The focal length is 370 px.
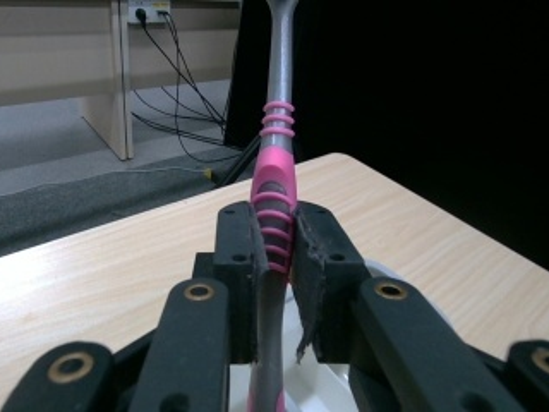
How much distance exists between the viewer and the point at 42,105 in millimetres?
2029

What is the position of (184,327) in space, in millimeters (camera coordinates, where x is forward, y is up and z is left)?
(61, -20, 15)

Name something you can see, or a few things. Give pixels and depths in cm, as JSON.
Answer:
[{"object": "pink toothbrush", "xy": [273, 194], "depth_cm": 11.2}]

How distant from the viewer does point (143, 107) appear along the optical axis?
6.979 ft

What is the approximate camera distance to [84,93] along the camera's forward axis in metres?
1.447

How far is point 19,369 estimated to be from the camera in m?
0.255

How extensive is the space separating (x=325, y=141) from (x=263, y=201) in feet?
4.230

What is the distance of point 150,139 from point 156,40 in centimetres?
55.5

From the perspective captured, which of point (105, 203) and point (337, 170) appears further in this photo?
point (105, 203)

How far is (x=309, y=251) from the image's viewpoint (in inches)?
3.47

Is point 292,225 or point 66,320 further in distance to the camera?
point 66,320

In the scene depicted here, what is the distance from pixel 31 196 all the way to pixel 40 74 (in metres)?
0.473

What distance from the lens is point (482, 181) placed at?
101.4 cm

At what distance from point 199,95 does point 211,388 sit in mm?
2147

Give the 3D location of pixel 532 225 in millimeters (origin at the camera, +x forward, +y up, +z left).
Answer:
(962, -48, -628)

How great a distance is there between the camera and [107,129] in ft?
5.778

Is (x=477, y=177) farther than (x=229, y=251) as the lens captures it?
Yes

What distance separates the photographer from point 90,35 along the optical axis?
1336 millimetres
